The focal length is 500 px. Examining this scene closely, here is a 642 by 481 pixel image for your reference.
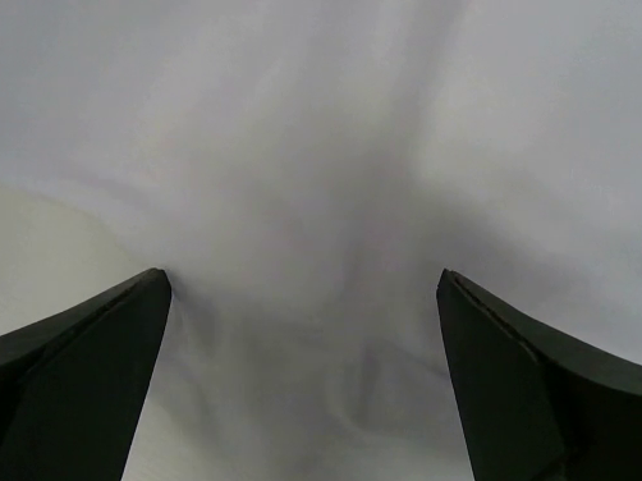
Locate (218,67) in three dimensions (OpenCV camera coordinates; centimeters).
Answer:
(-3.6, -6.0, 17.2)

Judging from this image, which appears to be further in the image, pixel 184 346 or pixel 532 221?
pixel 184 346

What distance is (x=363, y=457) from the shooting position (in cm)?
19.4

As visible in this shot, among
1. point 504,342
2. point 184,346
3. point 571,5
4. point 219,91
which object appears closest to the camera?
point 504,342

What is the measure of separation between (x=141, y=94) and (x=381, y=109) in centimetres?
8.7

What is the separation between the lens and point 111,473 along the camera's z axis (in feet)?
0.37

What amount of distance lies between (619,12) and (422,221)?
0.09m

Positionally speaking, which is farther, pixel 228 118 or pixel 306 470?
pixel 306 470

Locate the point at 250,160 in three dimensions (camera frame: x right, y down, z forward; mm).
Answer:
(-25, -28, 177)

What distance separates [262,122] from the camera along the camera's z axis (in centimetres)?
17.4

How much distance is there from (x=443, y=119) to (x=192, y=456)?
0.546 ft

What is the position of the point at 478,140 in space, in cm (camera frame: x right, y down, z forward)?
(5.1, -3.3, 16.1)

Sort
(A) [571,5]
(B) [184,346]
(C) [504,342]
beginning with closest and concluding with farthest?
1. (C) [504,342]
2. (A) [571,5]
3. (B) [184,346]

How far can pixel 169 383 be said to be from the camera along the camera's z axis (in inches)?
8.04

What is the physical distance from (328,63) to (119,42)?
7.7 centimetres

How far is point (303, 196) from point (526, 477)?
11.3cm

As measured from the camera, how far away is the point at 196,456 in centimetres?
20.9

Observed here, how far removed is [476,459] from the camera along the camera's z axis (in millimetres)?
117

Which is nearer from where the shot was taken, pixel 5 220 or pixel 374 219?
pixel 374 219

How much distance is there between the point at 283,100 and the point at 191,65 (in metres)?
0.04

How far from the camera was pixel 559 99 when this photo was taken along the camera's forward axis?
15.4cm

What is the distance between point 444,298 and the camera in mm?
146

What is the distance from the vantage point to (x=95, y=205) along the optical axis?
7.62 inches
